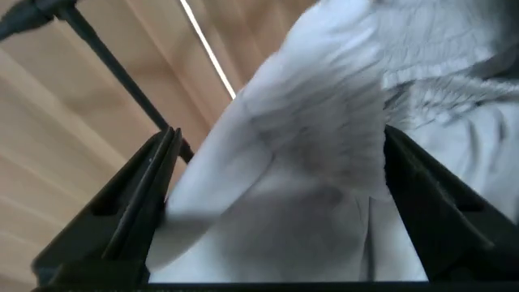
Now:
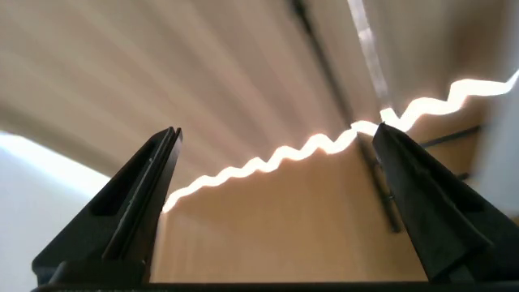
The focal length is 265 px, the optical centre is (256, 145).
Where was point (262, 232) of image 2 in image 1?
out of view
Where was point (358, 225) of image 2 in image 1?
out of view
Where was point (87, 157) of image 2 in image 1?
out of view
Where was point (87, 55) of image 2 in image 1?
out of view
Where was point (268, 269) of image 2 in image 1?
out of view
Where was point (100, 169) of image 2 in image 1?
out of view
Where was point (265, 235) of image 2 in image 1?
out of view
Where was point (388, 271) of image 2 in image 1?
out of view
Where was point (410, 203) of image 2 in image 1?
on the gripper
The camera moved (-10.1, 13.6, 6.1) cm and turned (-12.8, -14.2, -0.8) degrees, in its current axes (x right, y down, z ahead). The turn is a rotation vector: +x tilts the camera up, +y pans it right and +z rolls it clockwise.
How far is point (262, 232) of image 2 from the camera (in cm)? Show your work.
Same point in image 1: out of view, so can't triangulate
Depth by eye ≈ 116.8 cm
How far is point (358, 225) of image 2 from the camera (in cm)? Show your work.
Same point in image 1: out of view, so can't triangulate
Depth by eye ≈ 97.5 cm
